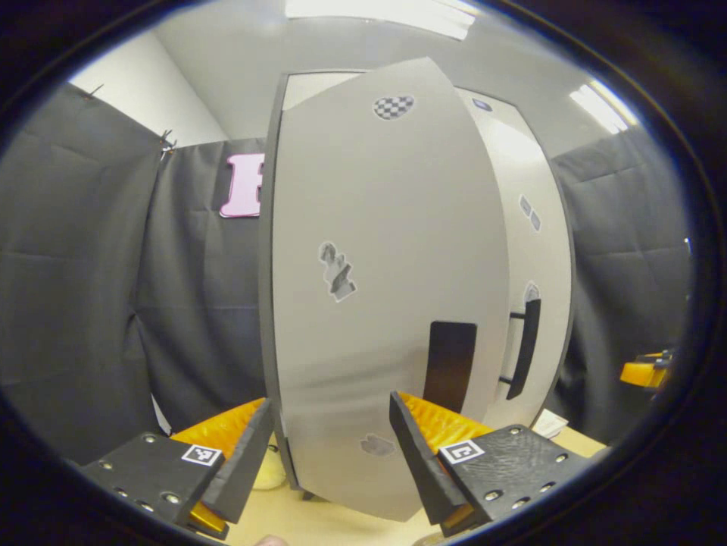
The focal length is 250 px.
For this image, determine the depth of the spot at <221, 437>. Measure in cm. Format: JSON
=> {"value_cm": 7.4}
So how far away from us is the spot at <524, 349> in this picture? Measure in cm. Format: JSON
=> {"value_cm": 21.1}
What's the length of the vector from the spot at <225, 287> to the spot at <240, 164>? Measure in cm. Format: JSON
=> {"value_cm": 59.8}
